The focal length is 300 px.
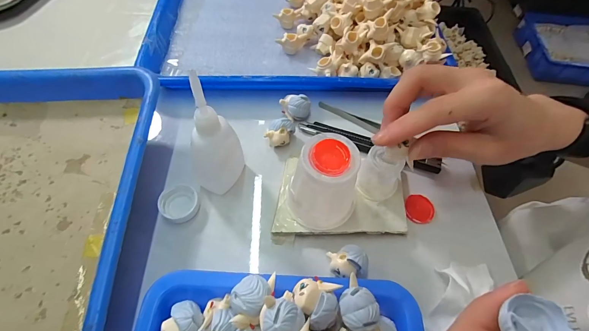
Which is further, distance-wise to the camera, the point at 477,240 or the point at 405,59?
the point at 405,59

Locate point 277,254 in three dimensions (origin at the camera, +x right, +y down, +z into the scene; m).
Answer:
(-0.013, 0.069, 0.231)

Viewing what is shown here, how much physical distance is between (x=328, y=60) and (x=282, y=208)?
168 millimetres

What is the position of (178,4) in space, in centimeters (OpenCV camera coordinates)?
(-14.8, -20.7, 38.0)

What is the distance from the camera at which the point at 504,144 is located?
197mm

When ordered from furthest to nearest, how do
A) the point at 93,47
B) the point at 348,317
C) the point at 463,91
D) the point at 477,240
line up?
the point at 93,47 → the point at 477,240 → the point at 463,91 → the point at 348,317

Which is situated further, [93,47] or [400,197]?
[93,47]

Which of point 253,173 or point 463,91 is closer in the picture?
point 463,91

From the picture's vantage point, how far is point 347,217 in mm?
237

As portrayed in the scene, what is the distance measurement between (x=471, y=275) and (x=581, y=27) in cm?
206.8

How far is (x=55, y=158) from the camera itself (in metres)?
0.241

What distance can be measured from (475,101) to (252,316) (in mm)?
188

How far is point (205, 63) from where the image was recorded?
12.90 inches

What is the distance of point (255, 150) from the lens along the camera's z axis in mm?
284

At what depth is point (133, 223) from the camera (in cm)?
23.6

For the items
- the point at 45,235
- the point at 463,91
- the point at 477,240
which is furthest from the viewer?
the point at 477,240

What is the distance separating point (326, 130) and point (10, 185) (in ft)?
0.862

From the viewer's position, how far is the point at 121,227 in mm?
191

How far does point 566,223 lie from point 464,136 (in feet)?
0.605

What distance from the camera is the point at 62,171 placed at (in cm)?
23.5

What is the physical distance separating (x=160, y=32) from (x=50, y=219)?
0.225m

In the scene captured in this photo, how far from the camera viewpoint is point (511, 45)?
1.656 metres

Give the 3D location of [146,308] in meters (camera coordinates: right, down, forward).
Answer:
(-0.090, 0.087, 0.181)
